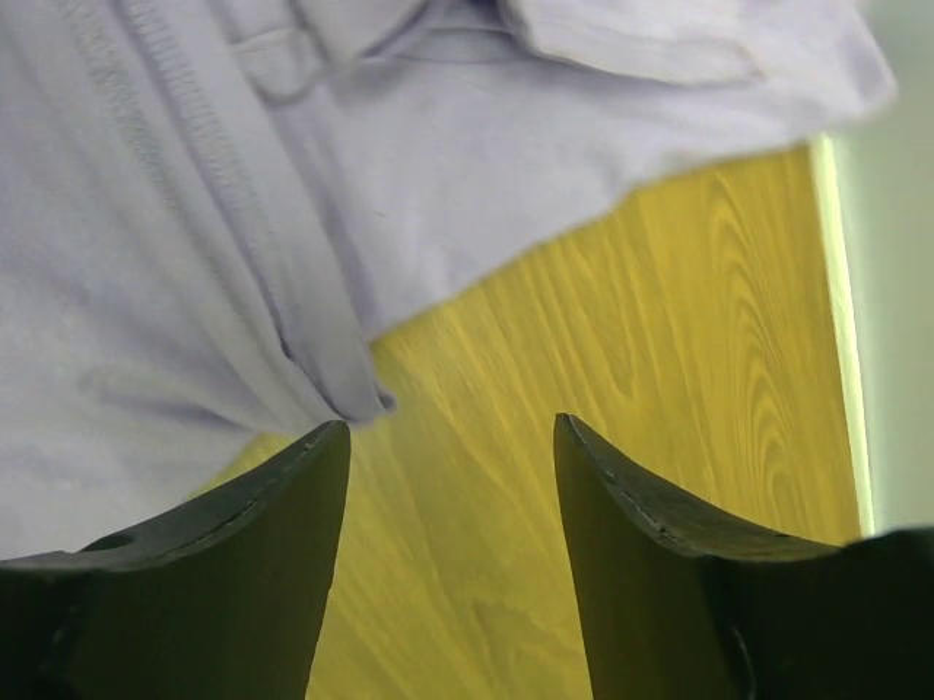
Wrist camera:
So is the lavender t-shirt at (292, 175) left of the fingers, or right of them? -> left
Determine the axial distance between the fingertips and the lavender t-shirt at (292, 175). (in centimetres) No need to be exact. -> 9
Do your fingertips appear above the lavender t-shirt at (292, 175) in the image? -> no
